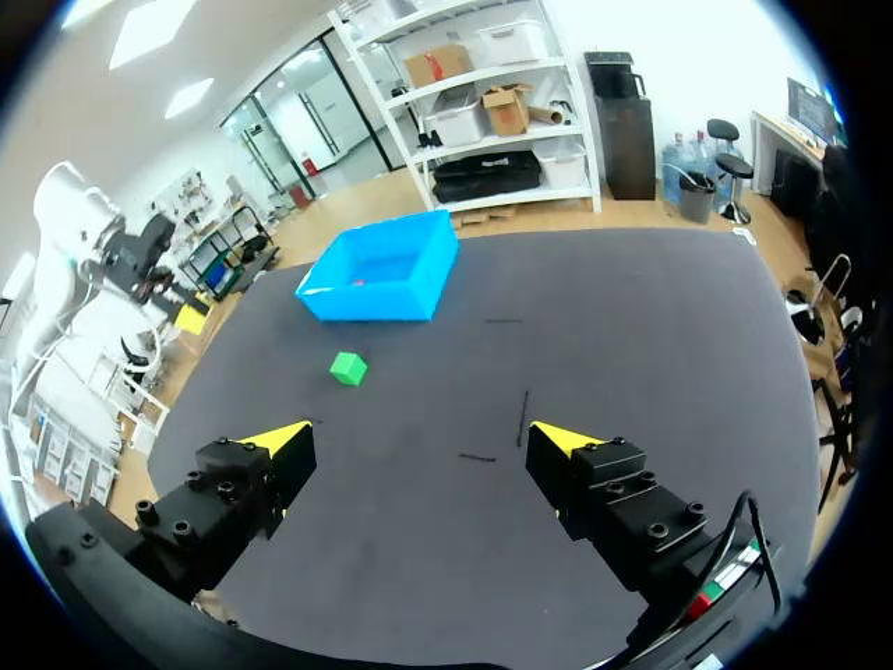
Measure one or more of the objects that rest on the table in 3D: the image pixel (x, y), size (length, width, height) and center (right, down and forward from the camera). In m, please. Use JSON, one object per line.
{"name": "green cube", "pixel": [349, 369], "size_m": [0.034, 0.031, 0.027], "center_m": [-0.121, 0.047, 0.360]}

